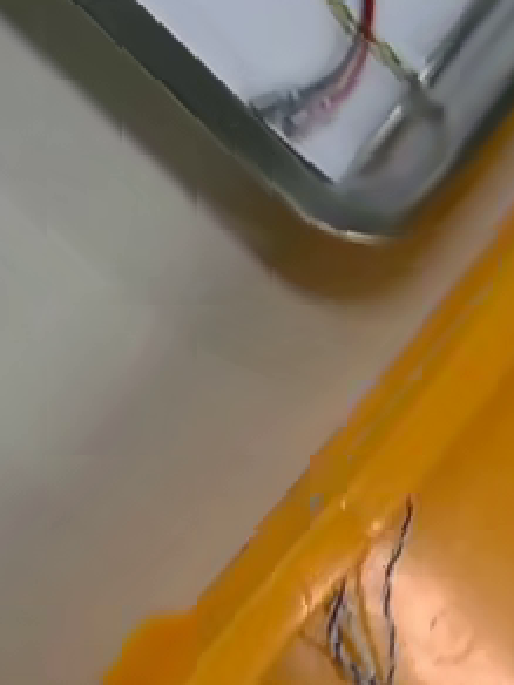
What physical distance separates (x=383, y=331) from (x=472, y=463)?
0.178 feet

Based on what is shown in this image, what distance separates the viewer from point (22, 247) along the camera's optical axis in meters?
0.268

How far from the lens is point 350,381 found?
30.7 cm

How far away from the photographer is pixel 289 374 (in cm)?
29.9

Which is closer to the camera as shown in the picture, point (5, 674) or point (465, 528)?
point (5, 674)

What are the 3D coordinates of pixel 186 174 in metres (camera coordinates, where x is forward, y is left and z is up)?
(0.289, 0.022, 0.050)

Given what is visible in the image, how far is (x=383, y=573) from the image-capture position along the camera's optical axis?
0.990 feet

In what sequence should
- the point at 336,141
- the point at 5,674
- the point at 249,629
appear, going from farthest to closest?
the point at 336,141, the point at 5,674, the point at 249,629

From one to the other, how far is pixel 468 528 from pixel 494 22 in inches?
6.67

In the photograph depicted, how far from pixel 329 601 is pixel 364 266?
109 mm

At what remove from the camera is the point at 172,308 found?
28.5 cm

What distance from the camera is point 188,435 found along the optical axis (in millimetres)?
284

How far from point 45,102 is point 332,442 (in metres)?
0.136

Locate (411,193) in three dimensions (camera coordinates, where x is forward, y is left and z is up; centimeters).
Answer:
(29.6, -4.6, 4.4)

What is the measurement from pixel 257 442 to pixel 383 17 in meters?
0.143

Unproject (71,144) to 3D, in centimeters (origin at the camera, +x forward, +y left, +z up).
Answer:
(27.5, 5.5, 5.8)

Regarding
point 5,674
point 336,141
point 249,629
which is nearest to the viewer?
point 249,629

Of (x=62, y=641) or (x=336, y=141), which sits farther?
(x=336, y=141)

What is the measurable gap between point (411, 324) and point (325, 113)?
7.3cm

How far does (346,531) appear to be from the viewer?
229 millimetres

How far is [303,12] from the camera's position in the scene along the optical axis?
307 mm

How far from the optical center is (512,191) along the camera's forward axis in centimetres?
33.5

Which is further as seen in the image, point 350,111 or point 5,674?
point 350,111
